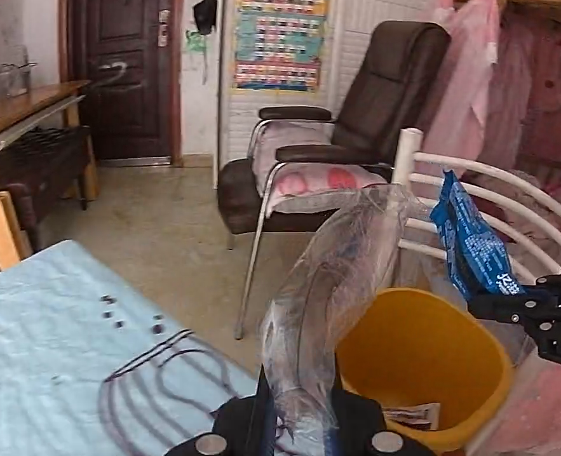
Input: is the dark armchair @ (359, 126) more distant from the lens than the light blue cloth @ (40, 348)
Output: yes
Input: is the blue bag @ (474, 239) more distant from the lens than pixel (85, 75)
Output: no
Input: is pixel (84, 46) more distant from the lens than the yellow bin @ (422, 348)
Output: yes
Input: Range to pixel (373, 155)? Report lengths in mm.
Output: I'd say 1127 mm.
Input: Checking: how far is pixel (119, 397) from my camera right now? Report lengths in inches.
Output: It's roughly 8.9 in from the lens.
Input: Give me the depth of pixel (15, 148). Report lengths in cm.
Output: Roughly 158.8 cm.
